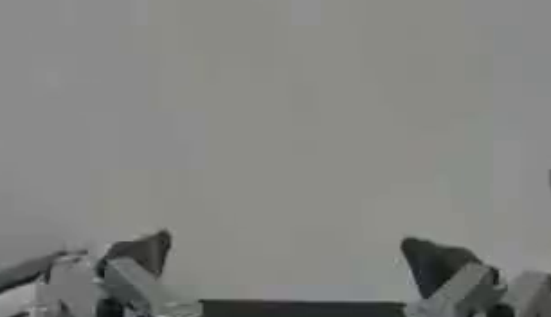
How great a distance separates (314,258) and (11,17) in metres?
0.462

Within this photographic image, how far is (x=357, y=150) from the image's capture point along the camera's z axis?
670 mm

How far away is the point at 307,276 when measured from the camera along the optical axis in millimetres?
711

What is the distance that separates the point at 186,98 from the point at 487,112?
33.4 centimetres

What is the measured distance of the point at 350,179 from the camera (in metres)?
0.678

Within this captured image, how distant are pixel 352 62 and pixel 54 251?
436mm

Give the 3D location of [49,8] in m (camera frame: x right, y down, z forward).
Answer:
(-0.270, -0.180, 0.687)

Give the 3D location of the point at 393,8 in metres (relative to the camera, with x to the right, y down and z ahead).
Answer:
(0.126, -0.161, 0.627)

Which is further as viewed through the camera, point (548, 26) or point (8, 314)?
point (8, 314)

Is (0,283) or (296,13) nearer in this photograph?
(296,13)

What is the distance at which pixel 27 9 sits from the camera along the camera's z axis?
27.19 inches

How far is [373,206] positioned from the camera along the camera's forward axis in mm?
681

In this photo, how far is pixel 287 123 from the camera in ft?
2.215

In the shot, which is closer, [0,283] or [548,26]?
[548,26]

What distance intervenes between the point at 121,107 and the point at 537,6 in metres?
0.472

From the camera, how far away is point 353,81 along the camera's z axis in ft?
2.141

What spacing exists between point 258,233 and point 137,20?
0.285 meters

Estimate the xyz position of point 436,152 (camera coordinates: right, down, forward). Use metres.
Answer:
(0.176, -0.008, 0.656)

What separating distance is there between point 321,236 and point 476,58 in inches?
10.32

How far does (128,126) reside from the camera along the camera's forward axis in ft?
2.312

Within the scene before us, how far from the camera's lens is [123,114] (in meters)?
0.702
